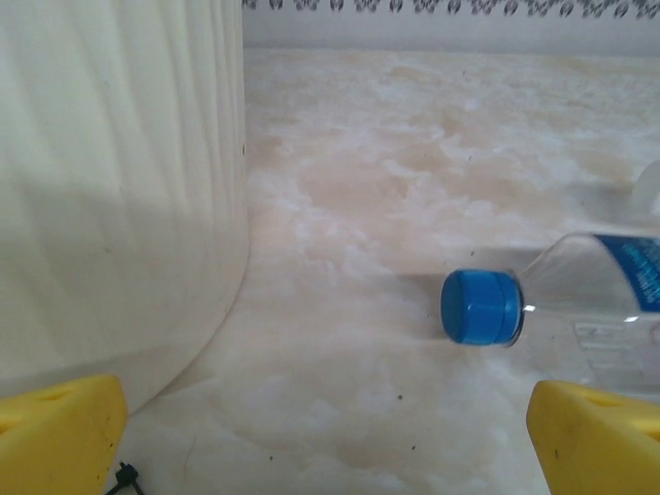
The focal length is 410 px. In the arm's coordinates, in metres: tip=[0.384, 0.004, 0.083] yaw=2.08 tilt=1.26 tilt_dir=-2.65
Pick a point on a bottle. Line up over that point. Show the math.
Bottle: at (581, 311)
Going straight down, the gripper lands at: (313, 490)
Error right in the image ≈ 0.095 m
Error up in the image ≈ 0.047 m
Image right, in the arm's axes = (cos(yaw), sin(yaw)) = (cos(2.08), sin(2.08)) = (-0.487, 0.873)
Image up, in the arm's axes = (-sin(yaw), cos(yaw)) = (-0.873, -0.487)
Move = error right · image right + error up · image up = 0.095 · (-0.487, 0.873) + 0.047 · (-0.873, -0.487) = (-0.087, 0.060) m
New position = tip + move = (0.384, 0.004) + (-0.087, 0.060) = (0.297, 0.064) m
Distance to move = √((-0.087)² + 0.060²) = 0.106 m
Lined up before the move (within 0.02 m)? 0.106 ≥ 0.02, so no
